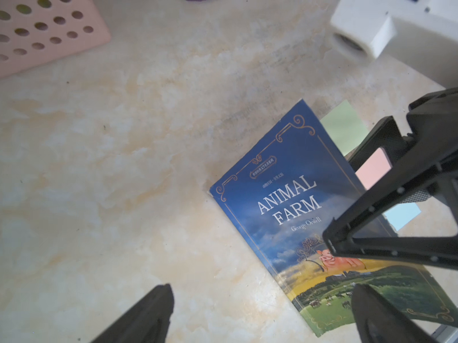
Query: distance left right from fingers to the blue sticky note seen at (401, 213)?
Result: right: 20.4 cm
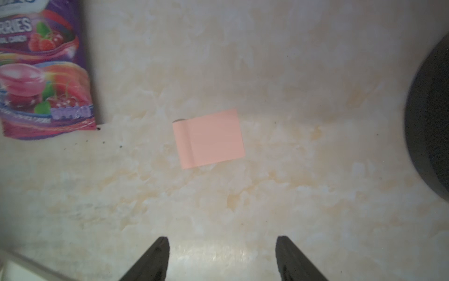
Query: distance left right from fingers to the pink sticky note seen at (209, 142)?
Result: left: 1.7 cm
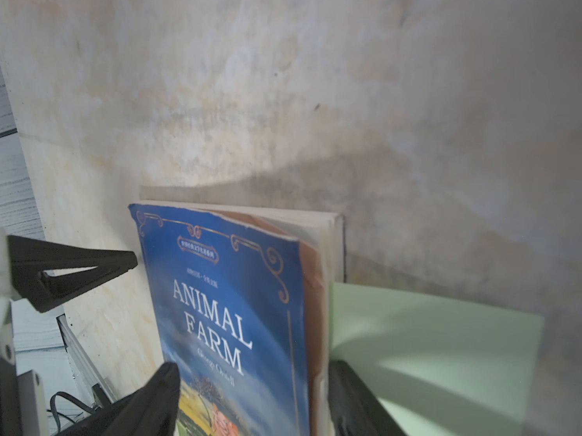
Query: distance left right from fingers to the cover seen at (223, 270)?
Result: left: 1.5 cm
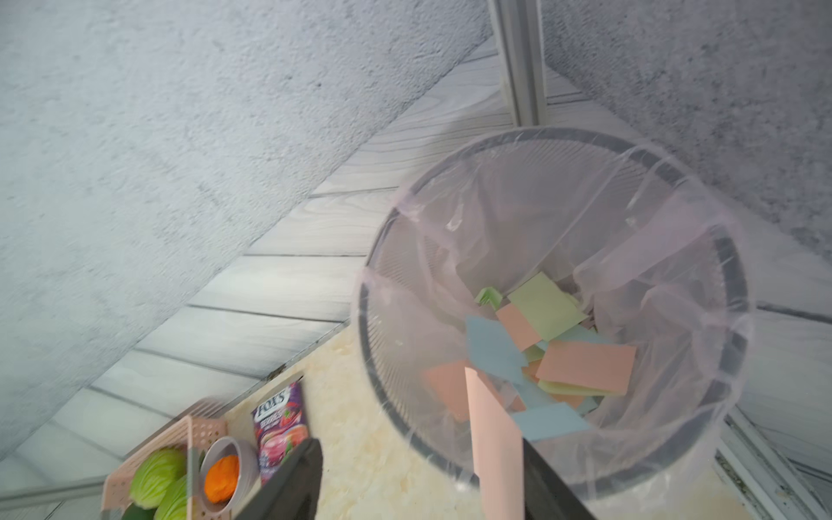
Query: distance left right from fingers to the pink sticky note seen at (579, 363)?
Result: right: 15.8 cm
